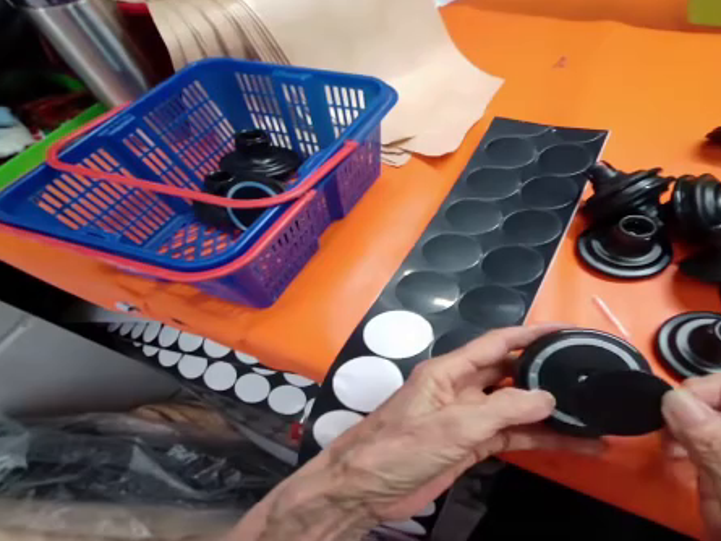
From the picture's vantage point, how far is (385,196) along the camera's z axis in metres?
0.417

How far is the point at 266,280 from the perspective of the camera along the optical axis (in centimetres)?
33.6

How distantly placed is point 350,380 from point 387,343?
0.038m

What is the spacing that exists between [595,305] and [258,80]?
0.341m

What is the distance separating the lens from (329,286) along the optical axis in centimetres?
36.8

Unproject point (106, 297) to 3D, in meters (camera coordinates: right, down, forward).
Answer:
(-0.190, 0.027, 0.415)

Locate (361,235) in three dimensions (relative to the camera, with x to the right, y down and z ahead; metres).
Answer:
(0.004, -0.036, 0.393)

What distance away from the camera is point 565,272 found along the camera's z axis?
1.116 feet

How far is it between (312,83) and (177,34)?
0.121m

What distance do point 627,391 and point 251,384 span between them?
1.608ft

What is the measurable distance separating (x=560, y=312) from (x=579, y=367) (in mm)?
95

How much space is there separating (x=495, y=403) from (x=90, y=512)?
702mm

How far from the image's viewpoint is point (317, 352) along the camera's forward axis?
336mm

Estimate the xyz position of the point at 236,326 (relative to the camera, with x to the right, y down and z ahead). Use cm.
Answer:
(-8.2, 5.1, 36.3)

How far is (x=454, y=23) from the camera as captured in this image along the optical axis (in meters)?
0.579

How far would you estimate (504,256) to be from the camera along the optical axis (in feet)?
1.176

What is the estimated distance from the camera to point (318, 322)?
0.350m

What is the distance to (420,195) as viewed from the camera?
41.1 cm
